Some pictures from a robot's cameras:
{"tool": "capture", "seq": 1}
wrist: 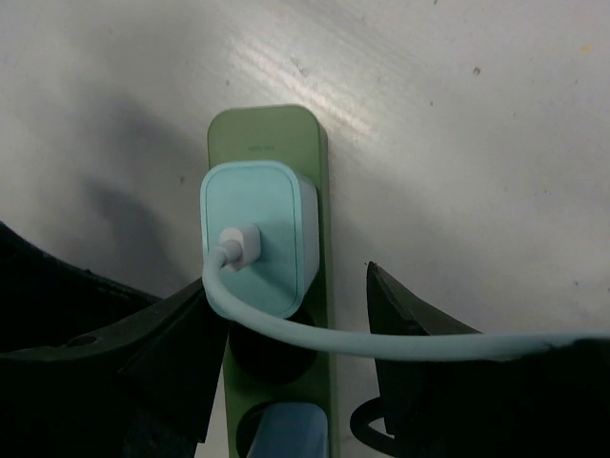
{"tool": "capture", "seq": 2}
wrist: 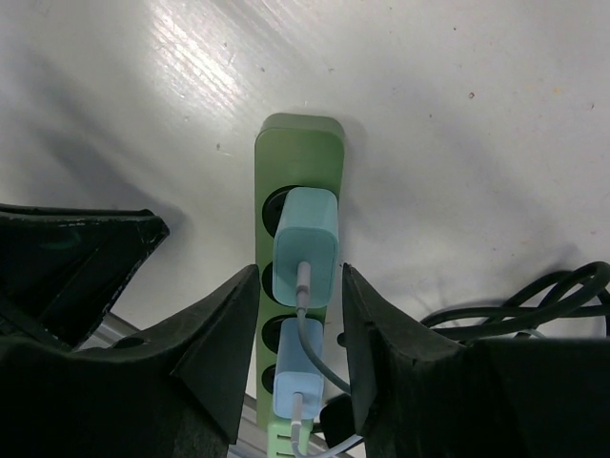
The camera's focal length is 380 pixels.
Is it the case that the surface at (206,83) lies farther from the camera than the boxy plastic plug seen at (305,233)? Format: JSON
{"value": true}
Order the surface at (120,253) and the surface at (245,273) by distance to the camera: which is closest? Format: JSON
{"value": "surface at (245,273)"}
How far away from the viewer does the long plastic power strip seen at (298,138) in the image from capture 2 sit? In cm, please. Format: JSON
{"value_cm": 18.3}
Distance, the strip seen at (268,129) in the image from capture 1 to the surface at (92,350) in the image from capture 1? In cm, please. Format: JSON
{"value_cm": 10.1}
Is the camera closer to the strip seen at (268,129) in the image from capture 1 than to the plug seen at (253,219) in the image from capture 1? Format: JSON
{"value": false}
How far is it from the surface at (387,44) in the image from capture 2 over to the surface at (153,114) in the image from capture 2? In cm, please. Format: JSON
{"value_cm": 13.2}
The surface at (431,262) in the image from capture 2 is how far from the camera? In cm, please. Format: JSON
{"value_cm": 25.0}
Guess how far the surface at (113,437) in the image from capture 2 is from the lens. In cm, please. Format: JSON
{"value_cm": 5.0}
